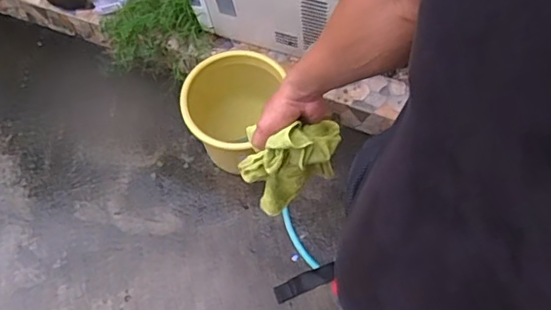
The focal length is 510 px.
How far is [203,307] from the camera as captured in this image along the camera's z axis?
4.815 feet

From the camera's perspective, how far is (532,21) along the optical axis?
217mm

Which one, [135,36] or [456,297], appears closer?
[456,297]

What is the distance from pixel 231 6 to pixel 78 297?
97.4 cm

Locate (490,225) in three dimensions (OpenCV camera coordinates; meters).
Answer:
(0.114, 0.038, 0.268)

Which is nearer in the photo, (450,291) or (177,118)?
(450,291)

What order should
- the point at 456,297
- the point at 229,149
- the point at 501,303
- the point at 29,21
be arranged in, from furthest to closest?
the point at 29,21
the point at 229,149
the point at 456,297
the point at 501,303

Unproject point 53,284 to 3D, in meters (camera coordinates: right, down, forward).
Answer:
(-0.651, 0.379, 1.506)

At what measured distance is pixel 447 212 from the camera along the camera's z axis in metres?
0.299

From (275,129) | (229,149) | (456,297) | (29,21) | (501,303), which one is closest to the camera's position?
(501,303)

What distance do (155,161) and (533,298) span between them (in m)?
1.533

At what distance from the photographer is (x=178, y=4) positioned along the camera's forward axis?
1.656 metres

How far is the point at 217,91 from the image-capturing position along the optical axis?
5.022ft

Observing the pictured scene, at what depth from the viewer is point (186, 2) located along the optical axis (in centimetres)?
164.6

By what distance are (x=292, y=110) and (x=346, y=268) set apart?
32.3 centimetres

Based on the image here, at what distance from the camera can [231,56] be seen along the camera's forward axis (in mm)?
1530

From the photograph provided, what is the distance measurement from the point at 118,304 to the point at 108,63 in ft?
2.761

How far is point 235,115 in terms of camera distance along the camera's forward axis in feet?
5.116

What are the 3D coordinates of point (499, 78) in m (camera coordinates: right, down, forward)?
(0.105, -0.036, 0.239)

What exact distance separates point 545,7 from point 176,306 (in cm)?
140.9

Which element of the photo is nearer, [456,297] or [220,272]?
[456,297]

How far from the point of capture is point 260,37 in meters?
1.648

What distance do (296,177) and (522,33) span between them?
2.044 feet
